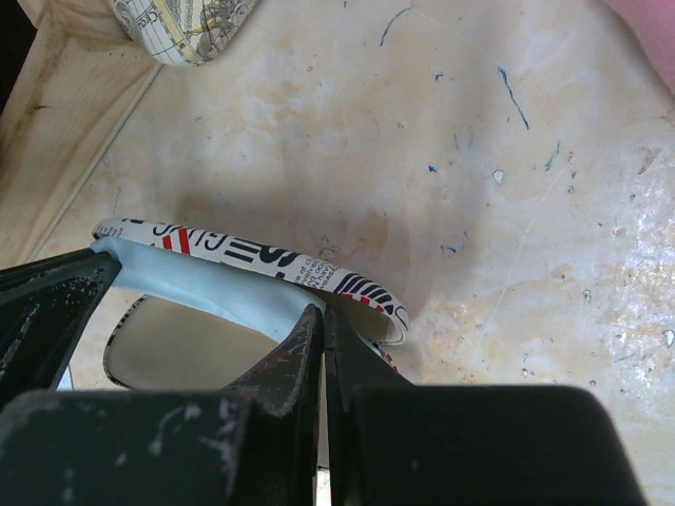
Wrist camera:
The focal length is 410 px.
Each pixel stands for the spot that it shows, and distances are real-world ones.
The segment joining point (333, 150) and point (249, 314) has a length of 3 inches.
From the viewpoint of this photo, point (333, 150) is 7 inches away.
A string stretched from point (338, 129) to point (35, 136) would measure 6 inches.
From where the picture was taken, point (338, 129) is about 7 inches away.
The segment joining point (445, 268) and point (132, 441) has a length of 6 inches.
